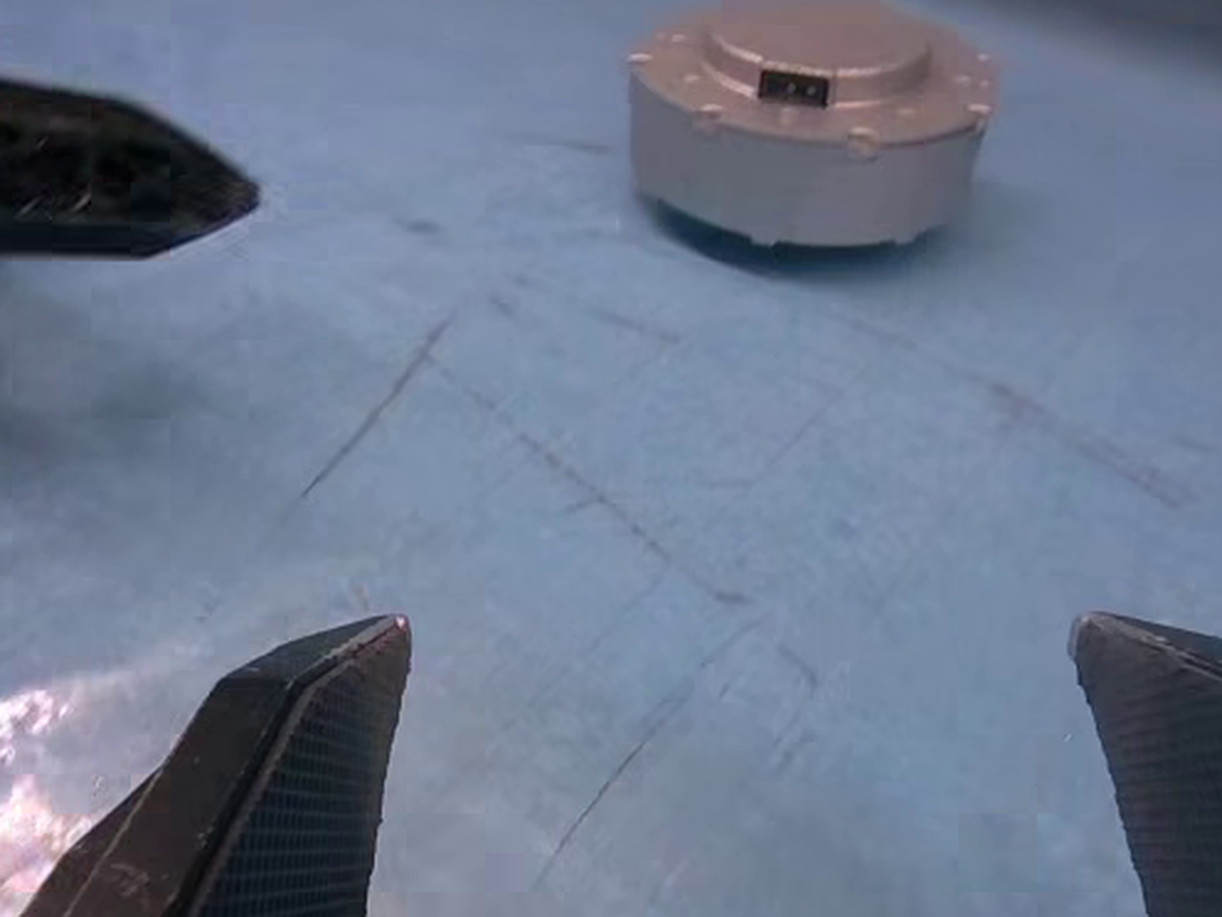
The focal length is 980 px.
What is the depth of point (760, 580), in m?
0.17
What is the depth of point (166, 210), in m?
0.18
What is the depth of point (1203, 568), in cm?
18.2
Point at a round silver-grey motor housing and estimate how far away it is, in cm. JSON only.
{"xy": [821, 119], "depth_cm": 22.6}
